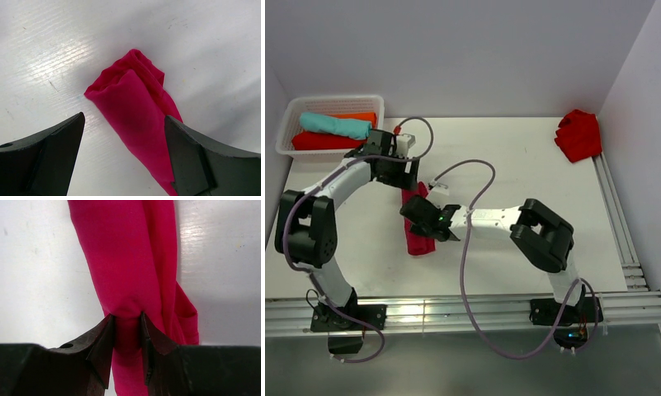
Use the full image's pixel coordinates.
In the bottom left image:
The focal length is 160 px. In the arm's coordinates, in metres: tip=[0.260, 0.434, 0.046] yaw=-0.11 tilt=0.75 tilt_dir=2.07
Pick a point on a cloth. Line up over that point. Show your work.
Cloth: pixel (122, 261)
Spot straight below the gripper: (128, 317)
Offset right in the image ~ 0.001 m
Offset up in the image ~ 0.050 m
Image right, in the arm's axes = (cos(yaw), sin(yaw)) = (cos(-0.11), sin(-0.11)) = (0.994, -0.110)
Image up, in the arm's axes = (-sin(yaw), cos(yaw)) = (0.110, 0.994)
Move = offset right * image right + offset up * image up = 0.001 * (0.994, -0.110) + 0.050 * (0.110, 0.994) = (0.006, 0.050) m
Target = tip + move = (0.260, 0.434) + (0.006, 0.050) = (0.266, 0.484) m
Length of the move = sqrt(0.006**2 + 0.050**2) = 0.050 m
Lined up already (within 0.02 m)? 0.050 >= 0.02, so no
